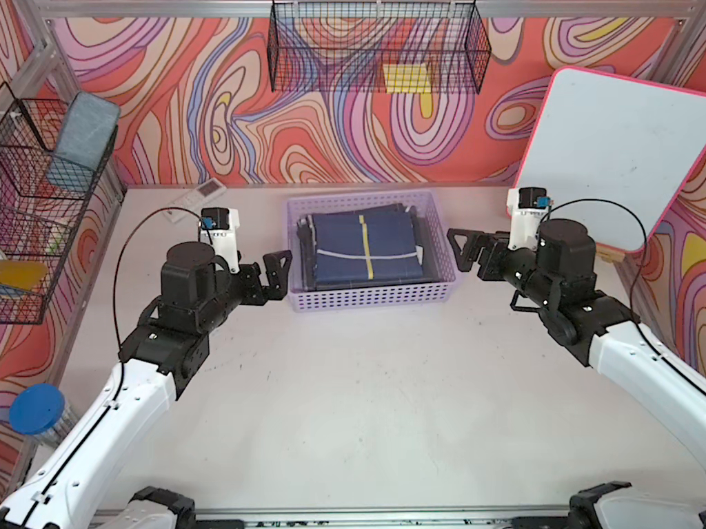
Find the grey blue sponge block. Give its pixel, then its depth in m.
(89, 124), 0.822 m
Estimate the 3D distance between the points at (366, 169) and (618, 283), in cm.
60.5
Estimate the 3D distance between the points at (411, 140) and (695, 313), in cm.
66.1
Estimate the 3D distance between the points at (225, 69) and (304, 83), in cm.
16.4
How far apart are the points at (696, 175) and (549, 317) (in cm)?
54.4
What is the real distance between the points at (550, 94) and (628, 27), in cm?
23.6
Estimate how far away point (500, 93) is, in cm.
108.9
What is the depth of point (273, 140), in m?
1.173
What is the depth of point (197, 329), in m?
0.601
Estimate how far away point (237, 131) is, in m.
1.149
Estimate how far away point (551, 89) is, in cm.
90.5
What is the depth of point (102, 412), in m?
0.490
